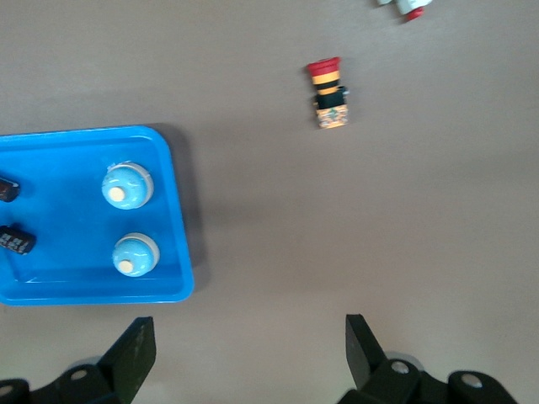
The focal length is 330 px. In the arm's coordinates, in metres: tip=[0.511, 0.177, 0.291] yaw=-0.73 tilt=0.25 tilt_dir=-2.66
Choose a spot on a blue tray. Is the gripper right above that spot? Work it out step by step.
Blue tray: pixel (59, 167)
Where the gripper would land: (280, 172)
Offset right in the image ≈ -0.311 m
Offset up in the image ≈ 0.005 m
Image right, in the arm's axes = (cos(yaw), sin(yaw)) = (cos(-0.73), sin(-0.73)) = (0.745, -0.667)
Image up, in the arm's axes = (-sin(yaw), cos(yaw)) = (0.667, 0.745)
Move = offset right * image right + offset up * image up = -0.311 * (0.745, -0.667) + 0.005 * (0.667, 0.745) = (-0.228, 0.211) m
Target = tip + move = (0.511, 0.177) + (-0.228, 0.211) = (0.283, 0.388) m
Length of the move = sqrt((-0.228)^2 + 0.211^2) = 0.311 m
Lined up (within 0.02 m)? 0.311 >= 0.02, so no
